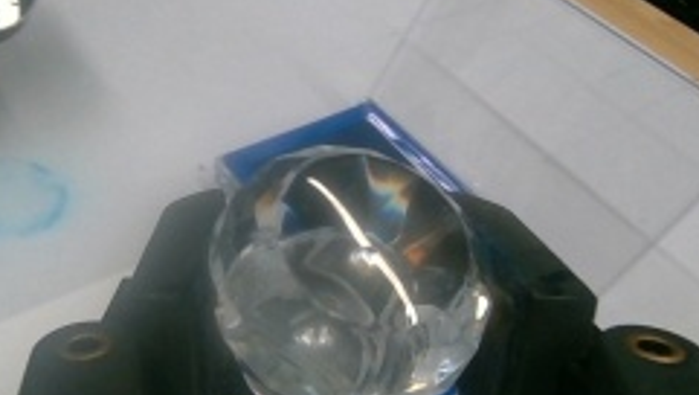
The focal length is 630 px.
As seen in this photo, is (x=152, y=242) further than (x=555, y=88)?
No

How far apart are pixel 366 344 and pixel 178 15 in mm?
316

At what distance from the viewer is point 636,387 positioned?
2.60 inches

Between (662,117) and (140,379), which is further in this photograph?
(662,117)

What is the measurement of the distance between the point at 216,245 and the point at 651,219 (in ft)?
0.692

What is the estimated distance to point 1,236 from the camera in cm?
23.2

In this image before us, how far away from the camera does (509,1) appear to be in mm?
268

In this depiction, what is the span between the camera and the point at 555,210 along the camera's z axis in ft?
1.009

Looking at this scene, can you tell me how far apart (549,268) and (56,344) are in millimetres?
62

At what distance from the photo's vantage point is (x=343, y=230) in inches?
3.43

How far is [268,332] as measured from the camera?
0.081 meters

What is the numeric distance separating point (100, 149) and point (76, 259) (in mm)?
62

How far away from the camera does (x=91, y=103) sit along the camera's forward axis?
0.293 meters

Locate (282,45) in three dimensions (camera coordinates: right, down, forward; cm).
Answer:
(-3.8, -8.5, 35.5)

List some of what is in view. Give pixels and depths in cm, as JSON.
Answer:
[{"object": "crystal-topped stamp", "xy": [349, 283], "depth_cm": 8.4}]

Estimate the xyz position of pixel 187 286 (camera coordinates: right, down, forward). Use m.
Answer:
(-0.020, 0.011, 0.076)

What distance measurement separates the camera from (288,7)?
15.12 inches

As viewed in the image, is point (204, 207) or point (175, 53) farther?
point (175, 53)
